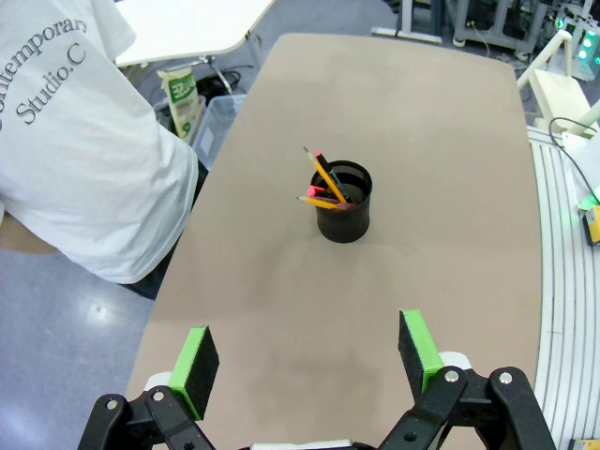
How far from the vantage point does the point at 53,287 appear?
5.514 feet

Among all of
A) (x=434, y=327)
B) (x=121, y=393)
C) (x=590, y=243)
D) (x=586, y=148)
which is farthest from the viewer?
(x=121, y=393)

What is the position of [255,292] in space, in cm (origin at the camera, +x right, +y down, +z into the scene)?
(-6.9, 9.2, 50.5)

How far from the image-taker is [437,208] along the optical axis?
0.523 metres

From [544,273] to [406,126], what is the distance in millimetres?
416

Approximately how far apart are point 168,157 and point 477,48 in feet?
7.828

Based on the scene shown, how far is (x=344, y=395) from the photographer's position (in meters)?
0.422

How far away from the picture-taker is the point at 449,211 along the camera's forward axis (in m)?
0.518

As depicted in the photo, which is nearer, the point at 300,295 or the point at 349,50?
the point at 300,295

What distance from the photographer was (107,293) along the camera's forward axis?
1608mm

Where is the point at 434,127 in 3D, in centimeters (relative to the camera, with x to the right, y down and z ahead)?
(25.4, -19.6, 59.6)

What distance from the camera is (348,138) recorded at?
60.8cm

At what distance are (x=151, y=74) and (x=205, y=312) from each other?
107.46 inches

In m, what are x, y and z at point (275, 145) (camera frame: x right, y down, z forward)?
(-0.049, -0.160, 0.624)

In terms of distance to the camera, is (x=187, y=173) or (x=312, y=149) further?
(x=187, y=173)

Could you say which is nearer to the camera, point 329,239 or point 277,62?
point 329,239

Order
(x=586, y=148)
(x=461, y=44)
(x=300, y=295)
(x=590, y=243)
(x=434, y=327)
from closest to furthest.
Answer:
(x=434, y=327) → (x=300, y=295) → (x=590, y=243) → (x=586, y=148) → (x=461, y=44)

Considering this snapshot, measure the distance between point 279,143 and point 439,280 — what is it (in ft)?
1.221

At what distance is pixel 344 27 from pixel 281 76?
6.823 ft

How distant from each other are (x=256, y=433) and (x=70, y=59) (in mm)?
603

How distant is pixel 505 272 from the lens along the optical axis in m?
0.460

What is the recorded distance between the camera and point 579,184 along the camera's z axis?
0.638m

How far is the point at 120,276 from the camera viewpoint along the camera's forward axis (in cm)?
65.5
